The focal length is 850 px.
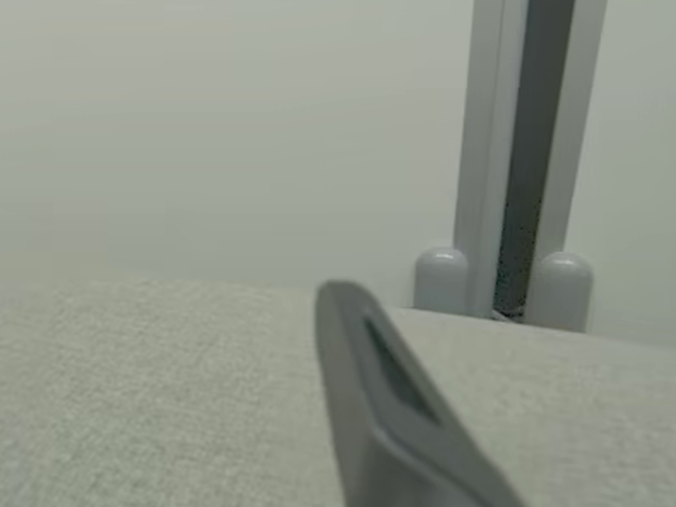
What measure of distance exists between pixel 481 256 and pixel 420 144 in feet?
0.316

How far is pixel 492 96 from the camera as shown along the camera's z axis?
606 mm

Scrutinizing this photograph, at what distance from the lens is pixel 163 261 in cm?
69.7

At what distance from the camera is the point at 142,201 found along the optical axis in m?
0.679

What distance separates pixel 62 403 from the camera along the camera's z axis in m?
0.263

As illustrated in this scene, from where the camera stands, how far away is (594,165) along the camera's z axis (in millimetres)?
621

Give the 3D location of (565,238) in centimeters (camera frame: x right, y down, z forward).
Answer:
(15.9, -1.1, 64.8)

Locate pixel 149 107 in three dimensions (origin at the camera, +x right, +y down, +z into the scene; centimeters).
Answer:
(-14.7, -11.6, 64.5)

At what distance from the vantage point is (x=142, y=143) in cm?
65.8

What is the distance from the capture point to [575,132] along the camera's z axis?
0.615 m

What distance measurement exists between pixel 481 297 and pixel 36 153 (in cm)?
37.7

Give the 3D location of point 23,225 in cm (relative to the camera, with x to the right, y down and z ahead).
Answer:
(-27.8, -2.6, 71.2)

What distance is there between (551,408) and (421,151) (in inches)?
14.28

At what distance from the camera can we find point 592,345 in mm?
335

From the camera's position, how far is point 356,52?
60.3 cm

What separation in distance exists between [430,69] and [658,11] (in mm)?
140

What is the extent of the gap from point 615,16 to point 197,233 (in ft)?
1.094
